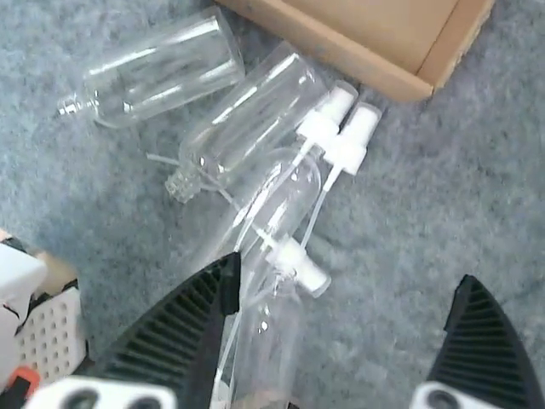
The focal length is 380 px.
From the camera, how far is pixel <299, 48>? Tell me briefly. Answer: Depth: 9 inches.
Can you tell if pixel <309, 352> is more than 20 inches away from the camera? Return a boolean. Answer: False
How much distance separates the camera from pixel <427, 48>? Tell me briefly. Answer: Somewhere near 10 inches.
